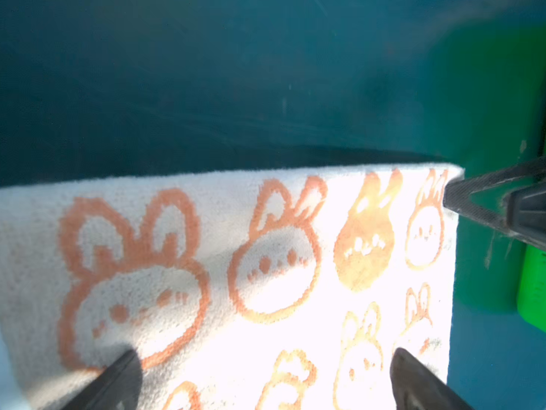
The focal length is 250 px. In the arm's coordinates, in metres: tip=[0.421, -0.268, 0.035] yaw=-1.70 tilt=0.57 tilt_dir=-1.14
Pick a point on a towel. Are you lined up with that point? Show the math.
Towel: at (265, 281)
Where the gripper would land: (247, 326)
Offset right in the image ≈ 0.008 m
Offset up in the image ≈ 0.017 m
Image right, in the arm's axes = (cos(yaw), sin(yaw)) = (cos(-1.70), sin(-1.70)) = (-0.129, -0.992)
Image up, in the arm's axes = (-sin(yaw), cos(yaw)) = (0.992, -0.129)
Move = offset right × image right + offset up × image up = 0.008 × (-0.129, -0.992) + 0.017 × (0.992, -0.129) = (0.016, -0.010) m
Target = tip + move = (0.421, -0.268) + (0.016, -0.010) = (0.437, -0.278) m
Distance to move = √(0.016² + (-0.010)²) = 0.019 m
Lined up (within 0.02 m)? 0.019 < 0.02, so yes
